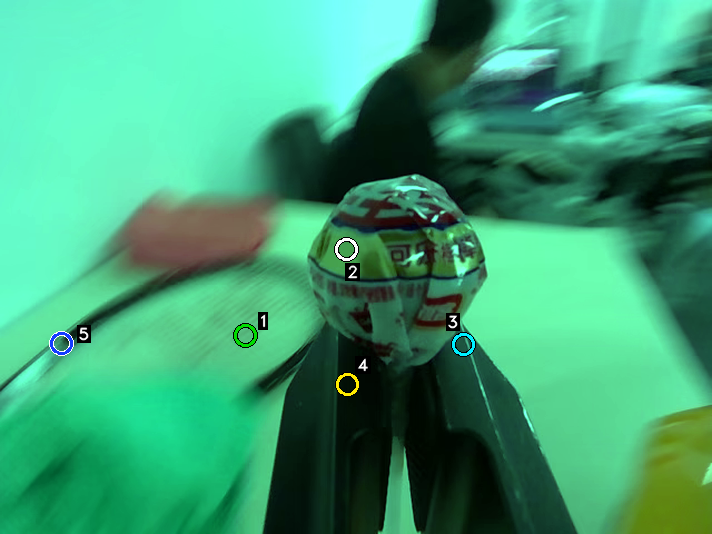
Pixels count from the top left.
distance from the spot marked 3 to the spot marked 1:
441 millimetres
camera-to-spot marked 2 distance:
65 millimetres
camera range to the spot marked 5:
480 millimetres
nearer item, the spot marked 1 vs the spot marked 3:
the spot marked 3
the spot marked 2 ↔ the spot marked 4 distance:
19 millimetres
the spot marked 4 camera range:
62 millimetres
